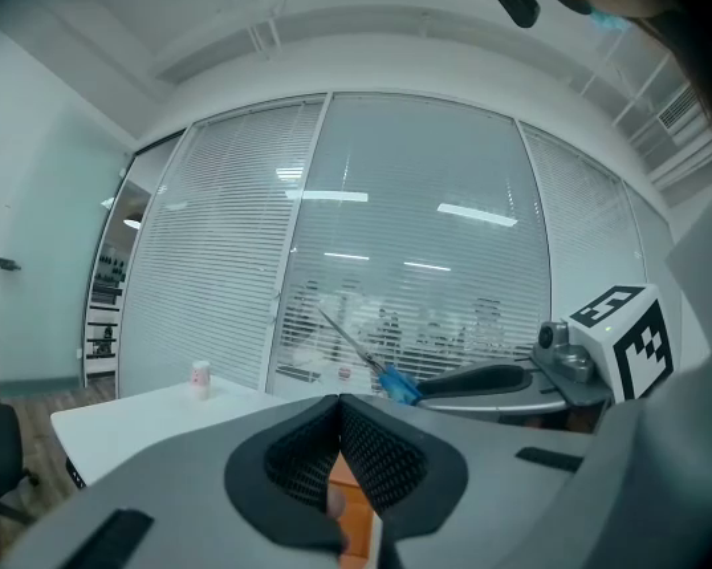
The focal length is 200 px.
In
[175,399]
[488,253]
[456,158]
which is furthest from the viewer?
[456,158]

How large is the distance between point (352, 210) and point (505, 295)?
676 mm

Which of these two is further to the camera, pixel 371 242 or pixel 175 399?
pixel 371 242

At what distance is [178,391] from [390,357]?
0.703 metres

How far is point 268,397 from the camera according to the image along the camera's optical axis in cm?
59.7

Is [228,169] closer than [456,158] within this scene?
No

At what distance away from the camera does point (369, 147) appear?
2.772 feet

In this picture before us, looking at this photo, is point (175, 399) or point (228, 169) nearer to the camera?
point (175, 399)

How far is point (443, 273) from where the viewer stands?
70.8cm

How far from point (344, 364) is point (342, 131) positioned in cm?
106.0

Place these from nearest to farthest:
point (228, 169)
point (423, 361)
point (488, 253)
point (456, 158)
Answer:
point (423, 361) < point (488, 253) < point (456, 158) < point (228, 169)

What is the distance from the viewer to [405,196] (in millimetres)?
780

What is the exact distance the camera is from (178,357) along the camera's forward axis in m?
0.675

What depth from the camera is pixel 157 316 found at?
0.722 metres

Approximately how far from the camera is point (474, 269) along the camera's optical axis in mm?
707

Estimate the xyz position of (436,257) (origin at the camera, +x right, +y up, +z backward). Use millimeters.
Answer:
(297, 99, -722)

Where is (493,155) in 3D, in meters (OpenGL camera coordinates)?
(0.689, 0.640, -0.822)

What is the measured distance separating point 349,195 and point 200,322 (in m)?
0.837

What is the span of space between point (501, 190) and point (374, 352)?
89.4cm

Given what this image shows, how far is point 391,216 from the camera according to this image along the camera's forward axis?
76.4 cm

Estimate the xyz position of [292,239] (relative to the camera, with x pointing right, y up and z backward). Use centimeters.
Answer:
(-24.7, 18.1, -75.5)

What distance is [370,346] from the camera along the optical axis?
66.6cm

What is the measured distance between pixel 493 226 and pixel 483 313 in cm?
36.3
